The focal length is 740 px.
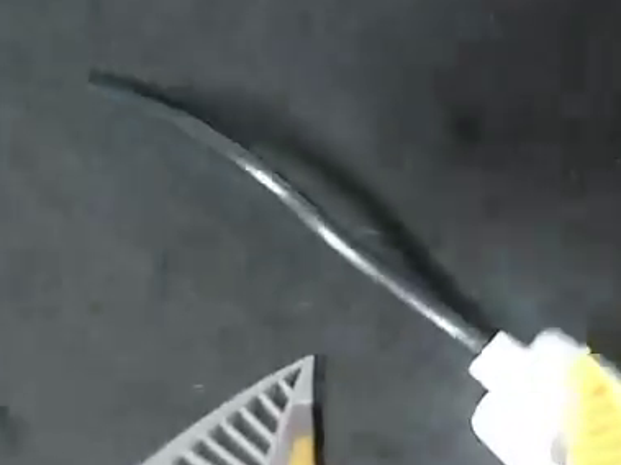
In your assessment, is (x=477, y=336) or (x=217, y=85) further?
(x=217, y=85)

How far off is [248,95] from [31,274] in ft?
0.29

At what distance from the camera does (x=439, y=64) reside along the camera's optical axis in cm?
18.9

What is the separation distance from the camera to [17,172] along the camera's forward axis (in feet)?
0.77

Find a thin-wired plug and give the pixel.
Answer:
(521,410)

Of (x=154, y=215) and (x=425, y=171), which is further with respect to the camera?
(x=154, y=215)

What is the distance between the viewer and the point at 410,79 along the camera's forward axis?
0.19 meters

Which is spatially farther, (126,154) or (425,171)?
(126,154)

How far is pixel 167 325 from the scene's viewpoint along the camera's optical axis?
21.9cm

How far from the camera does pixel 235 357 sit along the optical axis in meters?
0.21

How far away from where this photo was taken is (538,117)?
0.595 feet

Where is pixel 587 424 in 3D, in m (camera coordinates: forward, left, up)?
(0.108, -0.041, -0.029)

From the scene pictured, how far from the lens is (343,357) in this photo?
201 mm

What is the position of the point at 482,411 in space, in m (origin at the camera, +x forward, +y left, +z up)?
(0.183, -0.043, -0.045)

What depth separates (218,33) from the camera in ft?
0.69

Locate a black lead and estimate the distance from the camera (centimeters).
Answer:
(281, 194), 20.4 centimeters

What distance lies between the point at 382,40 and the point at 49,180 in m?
0.11

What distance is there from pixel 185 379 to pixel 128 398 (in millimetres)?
21

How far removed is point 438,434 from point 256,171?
0.283 ft
